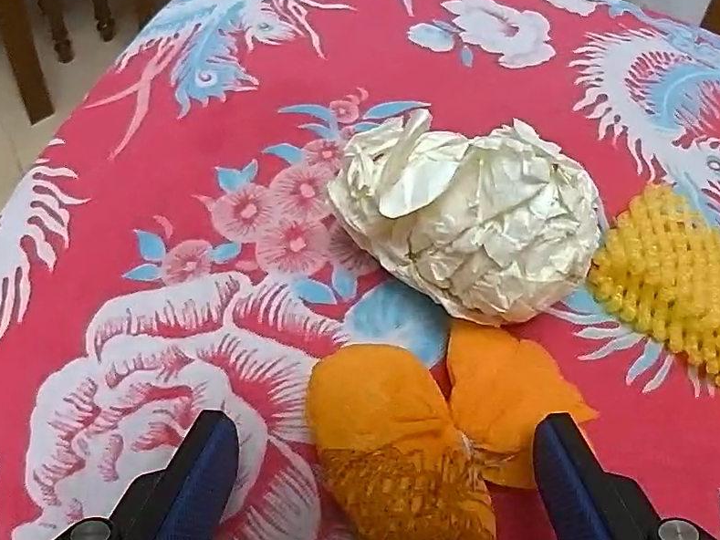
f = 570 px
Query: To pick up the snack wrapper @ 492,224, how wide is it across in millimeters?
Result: 65
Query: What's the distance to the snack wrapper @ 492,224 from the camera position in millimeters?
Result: 123
